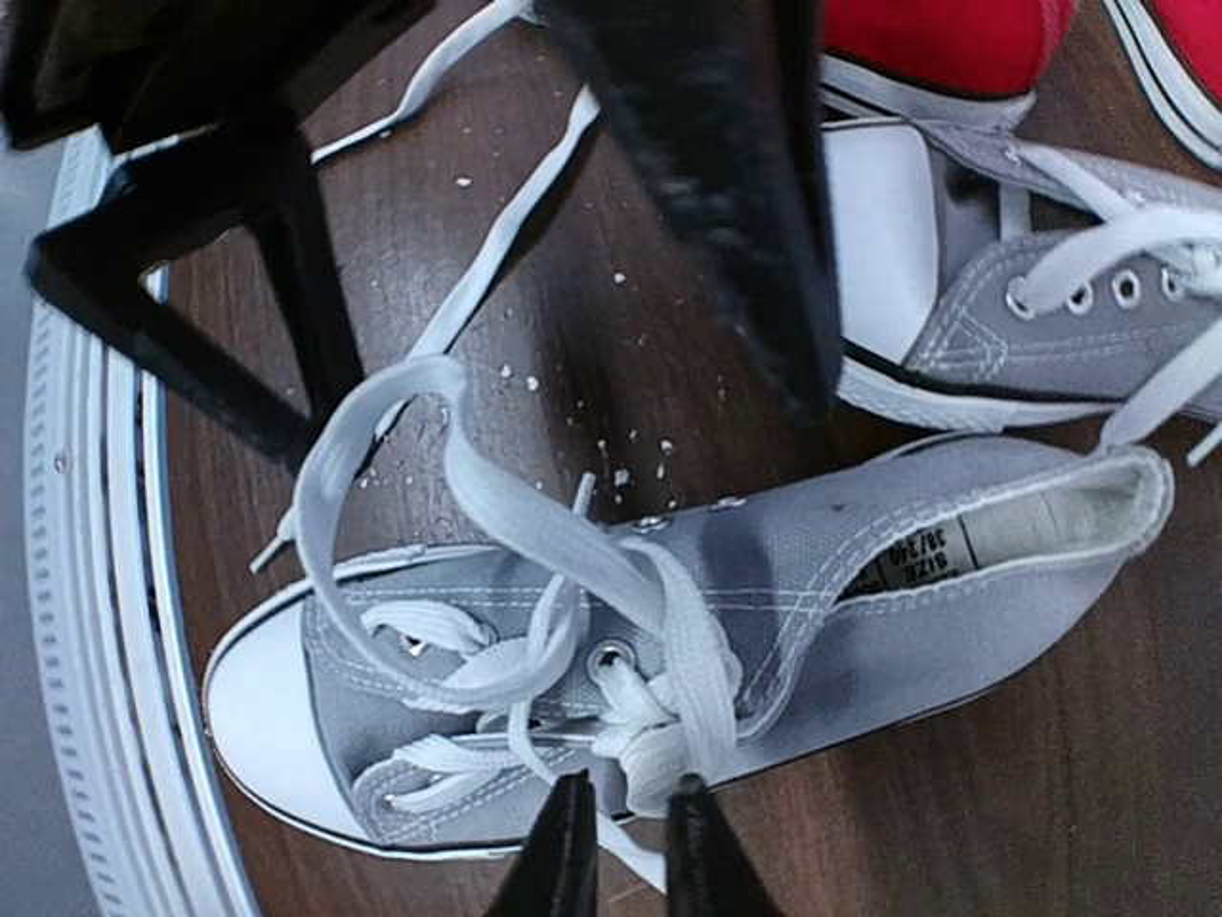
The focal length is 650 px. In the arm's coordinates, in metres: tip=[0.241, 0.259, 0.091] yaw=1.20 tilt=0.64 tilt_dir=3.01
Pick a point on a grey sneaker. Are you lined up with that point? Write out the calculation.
Grey sneaker: pixel (1028, 285)
Where the gripper would land, going straight down: (644, 777)
Offset right in the image: about 0.088 m
Offset up in the image: about 0.094 m
Image right, in the arm's axes = (cos(yaw), sin(yaw)) = (cos(1.20), sin(1.20)) = (0.362, 0.932)
Image up, in the arm's axes = (-sin(yaw), cos(yaw)) = (-0.932, 0.362)
Move = offset right * image right + offset up * image up = 0.088 * (0.362, 0.932) + 0.094 * (-0.932, 0.362) = (-0.056, 0.116) m
New position = tip + move = (0.241, 0.259) + (-0.056, 0.116) = (0.185, 0.375) m
Distance to move = sqrt((-0.056)^2 + 0.116^2) = 0.129 m
Lined up (within 0.02 m)? 0.129 >= 0.02, so no
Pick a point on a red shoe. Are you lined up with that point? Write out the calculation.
Red shoe: pixel (965, 62)
Where the gripper would land, going straight down: (644, 777)
Offset right in the image: about 0.096 m
Offset up in the image: about 0.173 m
Image right, in the arm's axes = (cos(yaw), sin(yaw)) = (cos(1.20), sin(1.20)) = (0.362, 0.932)
Image up, in the arm's axes = (-sin(yaw), cos(yaw)) = (-0.932, 0.362)
Move = offset right * image right + offset up * image up = 0.096 * (0.362, 0.932) + 0.173 * (-0.932, 0.362) = (-0.126, 0.152) m
New position = tip + move = (0.241, 0.259) + (-0.126, 0.152) = (0.115, 0.411) m
Distance to move = sqrt((-0.126)^2 + 0.152^2) = 0.197 m
Lined up (within 0.02 m)? 0.197 >= 0.02, so no
